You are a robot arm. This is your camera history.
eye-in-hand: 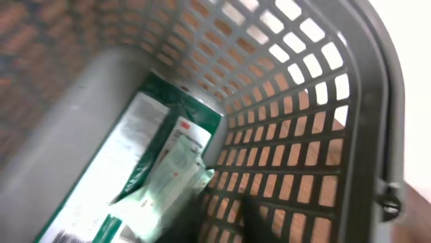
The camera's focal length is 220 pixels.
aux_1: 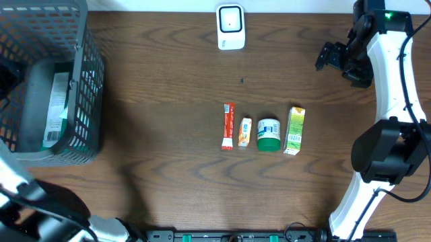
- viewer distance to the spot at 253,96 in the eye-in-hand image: 325mm
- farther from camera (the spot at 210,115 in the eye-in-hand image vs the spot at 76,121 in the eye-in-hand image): the spot at 210,115 in the eye-in-hand image
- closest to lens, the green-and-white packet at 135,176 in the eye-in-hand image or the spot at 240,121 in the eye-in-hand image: the green-and-white packet at 135,176 in the eye-in-hand image
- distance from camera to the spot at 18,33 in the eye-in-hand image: 207mm
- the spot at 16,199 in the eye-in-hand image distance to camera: 242mm
